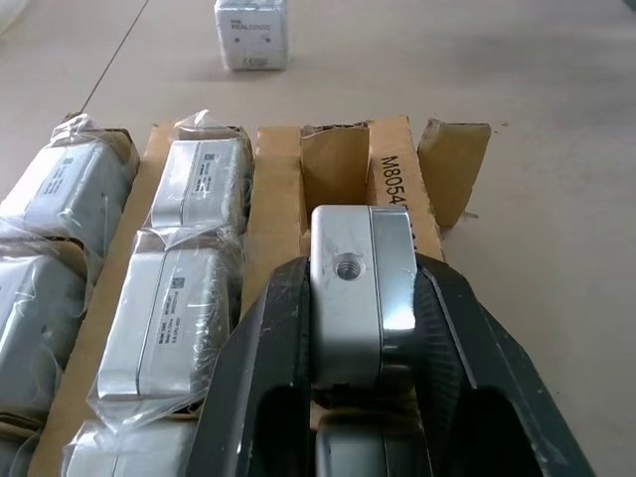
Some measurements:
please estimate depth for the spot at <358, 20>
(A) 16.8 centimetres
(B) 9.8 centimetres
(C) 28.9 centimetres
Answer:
(C)
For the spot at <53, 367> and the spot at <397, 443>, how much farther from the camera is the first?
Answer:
2.3 centimetres
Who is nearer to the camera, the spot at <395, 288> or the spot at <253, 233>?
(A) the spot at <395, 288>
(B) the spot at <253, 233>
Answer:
(A)
